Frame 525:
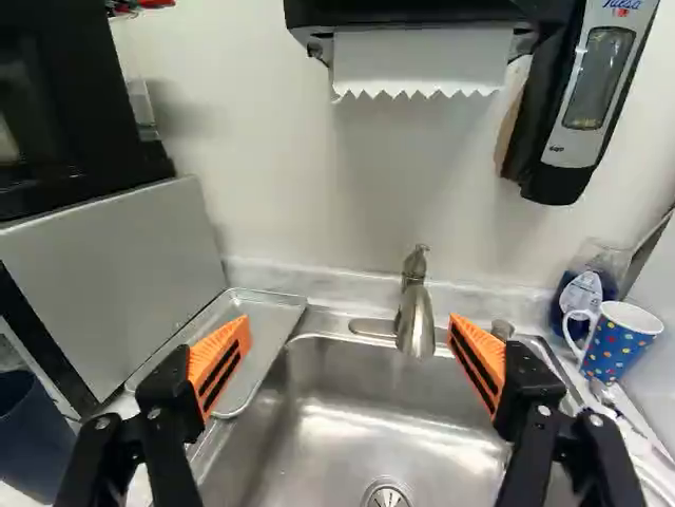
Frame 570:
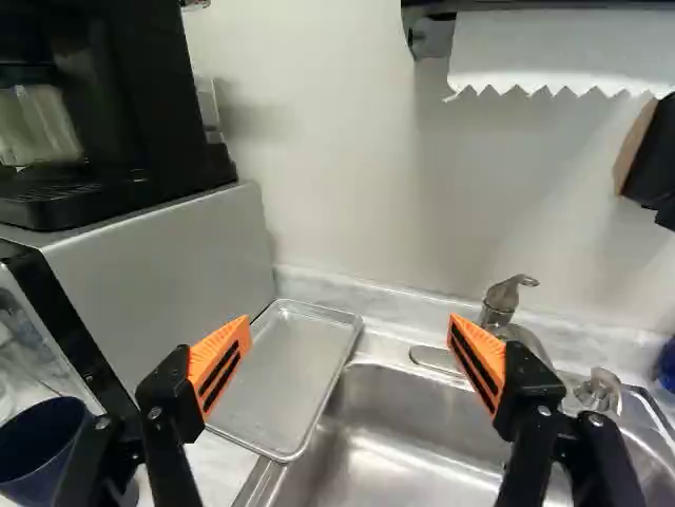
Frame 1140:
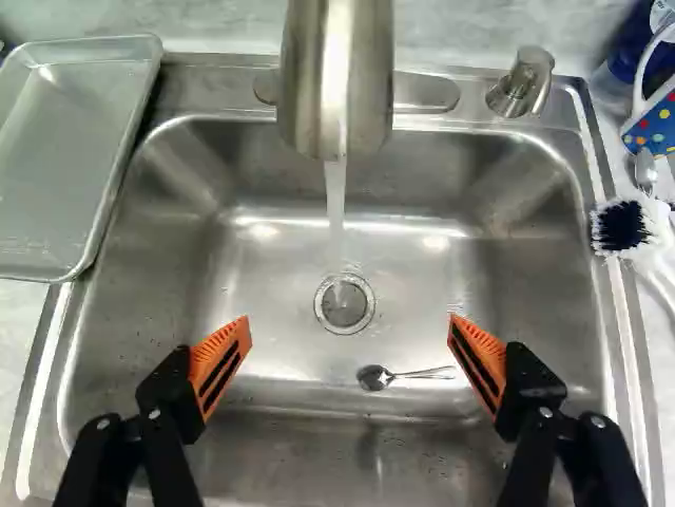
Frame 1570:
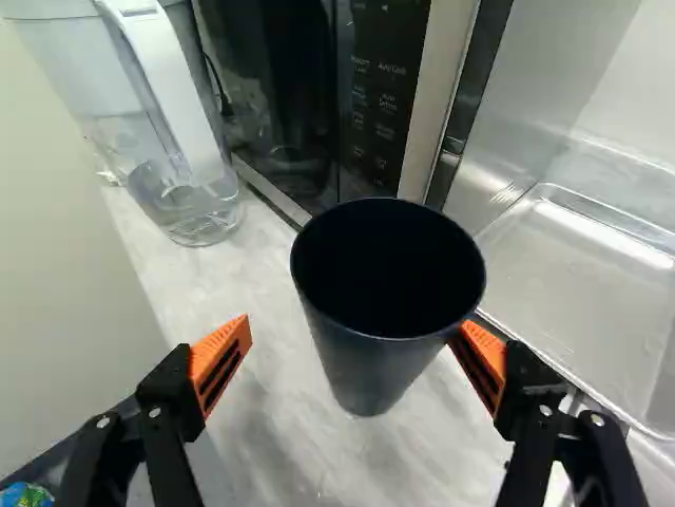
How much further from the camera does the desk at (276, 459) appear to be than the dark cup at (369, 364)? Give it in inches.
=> about 3.3 inches
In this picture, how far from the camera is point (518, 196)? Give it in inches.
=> about 14.2 inches
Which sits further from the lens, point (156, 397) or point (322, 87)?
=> point (322, 87)
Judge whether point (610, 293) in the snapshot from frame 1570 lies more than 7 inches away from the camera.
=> yes
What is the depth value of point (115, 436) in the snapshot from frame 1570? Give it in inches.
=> about 3.8 inches
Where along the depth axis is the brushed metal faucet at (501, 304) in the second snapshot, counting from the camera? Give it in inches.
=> about 15.2 inches
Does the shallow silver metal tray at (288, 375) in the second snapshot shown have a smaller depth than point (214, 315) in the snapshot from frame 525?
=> yes
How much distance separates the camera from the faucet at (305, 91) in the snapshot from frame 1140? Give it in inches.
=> about 3.7 inches
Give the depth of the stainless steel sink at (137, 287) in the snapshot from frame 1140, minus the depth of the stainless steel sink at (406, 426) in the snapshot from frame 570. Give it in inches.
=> -8.2 inches
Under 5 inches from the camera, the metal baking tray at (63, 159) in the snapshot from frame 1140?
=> no
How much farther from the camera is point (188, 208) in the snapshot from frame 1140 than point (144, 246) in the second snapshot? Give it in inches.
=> 2.6 inches
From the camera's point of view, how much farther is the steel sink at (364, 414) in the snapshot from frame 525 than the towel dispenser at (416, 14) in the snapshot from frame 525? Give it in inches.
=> about 13.0 inches
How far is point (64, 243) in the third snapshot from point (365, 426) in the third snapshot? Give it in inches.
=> about 17.7 inches
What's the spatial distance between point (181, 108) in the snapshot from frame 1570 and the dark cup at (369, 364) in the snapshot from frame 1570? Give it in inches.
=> about 8.9 inches
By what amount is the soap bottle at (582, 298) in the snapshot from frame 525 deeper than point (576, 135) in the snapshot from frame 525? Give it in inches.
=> about 4.7 inches
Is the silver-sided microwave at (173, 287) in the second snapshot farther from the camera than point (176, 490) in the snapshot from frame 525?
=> yes
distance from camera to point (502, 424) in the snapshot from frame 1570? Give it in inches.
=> about 4.6 inches
